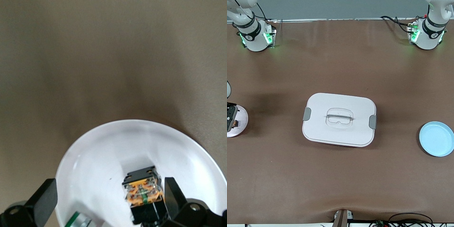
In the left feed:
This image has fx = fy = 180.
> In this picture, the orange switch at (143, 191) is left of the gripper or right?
Right, I think.
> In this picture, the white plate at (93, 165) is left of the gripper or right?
Left, I think.
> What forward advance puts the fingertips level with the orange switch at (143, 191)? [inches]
The orange switch at (143, 191) is 0.2 inches ahead.
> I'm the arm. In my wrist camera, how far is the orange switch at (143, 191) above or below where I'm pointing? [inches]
0.5 inches down in the tool frame.
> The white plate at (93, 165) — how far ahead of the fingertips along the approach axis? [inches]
Close to 1.6 inches.
